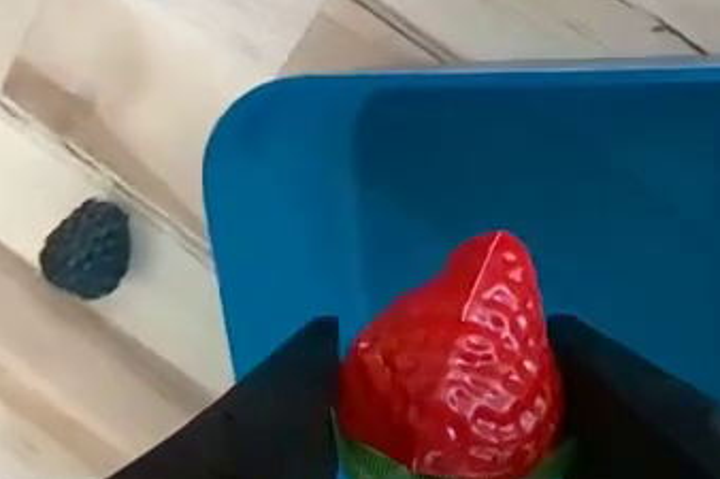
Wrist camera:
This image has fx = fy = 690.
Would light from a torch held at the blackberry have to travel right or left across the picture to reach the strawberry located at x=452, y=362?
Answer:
Right
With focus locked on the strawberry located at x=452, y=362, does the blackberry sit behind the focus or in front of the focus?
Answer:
Behind the focus
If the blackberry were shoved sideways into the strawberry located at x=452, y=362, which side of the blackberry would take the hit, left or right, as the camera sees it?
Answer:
Right
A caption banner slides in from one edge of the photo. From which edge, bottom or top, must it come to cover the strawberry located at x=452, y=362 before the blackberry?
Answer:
Bottom
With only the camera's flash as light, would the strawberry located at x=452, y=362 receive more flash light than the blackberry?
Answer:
Yes
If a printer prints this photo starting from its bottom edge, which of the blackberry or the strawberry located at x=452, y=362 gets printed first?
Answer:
The strawberry
